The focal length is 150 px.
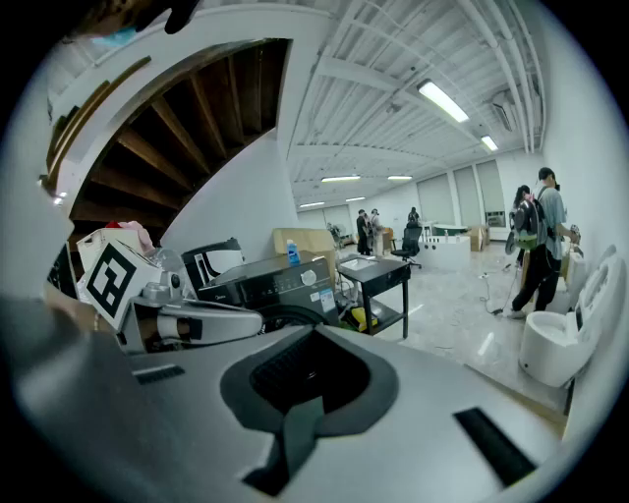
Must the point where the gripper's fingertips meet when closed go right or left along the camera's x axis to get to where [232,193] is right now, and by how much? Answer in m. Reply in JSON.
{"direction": "left", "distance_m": 0.995}

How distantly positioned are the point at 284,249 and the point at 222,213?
999 millimetres

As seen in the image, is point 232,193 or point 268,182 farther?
point 268,182

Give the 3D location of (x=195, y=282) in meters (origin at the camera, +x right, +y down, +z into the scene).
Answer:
(-1.055, 0.254, 1.057)

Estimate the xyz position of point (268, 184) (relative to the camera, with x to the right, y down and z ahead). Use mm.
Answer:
(-624, -895, 1764)

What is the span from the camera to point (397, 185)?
5007 mm

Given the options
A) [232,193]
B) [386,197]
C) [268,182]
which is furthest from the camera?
[386,197]

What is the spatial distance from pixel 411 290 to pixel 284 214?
2372 mm

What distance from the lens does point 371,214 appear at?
443.7 centimetres

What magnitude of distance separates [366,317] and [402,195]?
5535 mm

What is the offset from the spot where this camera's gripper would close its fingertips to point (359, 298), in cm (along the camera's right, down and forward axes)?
(51.8, 49.2, 160.4)

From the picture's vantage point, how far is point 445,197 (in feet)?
12.884

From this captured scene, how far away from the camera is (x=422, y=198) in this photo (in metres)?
4.727

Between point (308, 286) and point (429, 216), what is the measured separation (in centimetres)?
591.4

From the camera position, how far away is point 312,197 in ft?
15.273

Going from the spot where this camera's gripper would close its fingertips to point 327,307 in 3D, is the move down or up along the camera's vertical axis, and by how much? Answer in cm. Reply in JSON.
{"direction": "down", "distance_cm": 19.9}

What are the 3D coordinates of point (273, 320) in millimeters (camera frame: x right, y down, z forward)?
(-187, 293, 595)

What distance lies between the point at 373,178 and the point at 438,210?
2584 millimetres

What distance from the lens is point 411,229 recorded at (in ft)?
10.211

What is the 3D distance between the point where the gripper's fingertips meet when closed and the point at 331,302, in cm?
58.4

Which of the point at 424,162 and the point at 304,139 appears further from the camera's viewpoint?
the point at 424,162

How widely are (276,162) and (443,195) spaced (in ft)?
17.814

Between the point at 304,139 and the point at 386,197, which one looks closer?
the point at 304,139

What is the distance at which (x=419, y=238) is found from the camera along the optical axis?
2878mm

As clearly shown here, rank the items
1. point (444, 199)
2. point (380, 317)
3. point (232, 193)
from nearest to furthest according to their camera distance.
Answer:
point (380, 317) < point (232, 193) < point (444, 199)

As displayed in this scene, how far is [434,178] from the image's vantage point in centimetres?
412.0

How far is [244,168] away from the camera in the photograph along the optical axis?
1552 millimetres
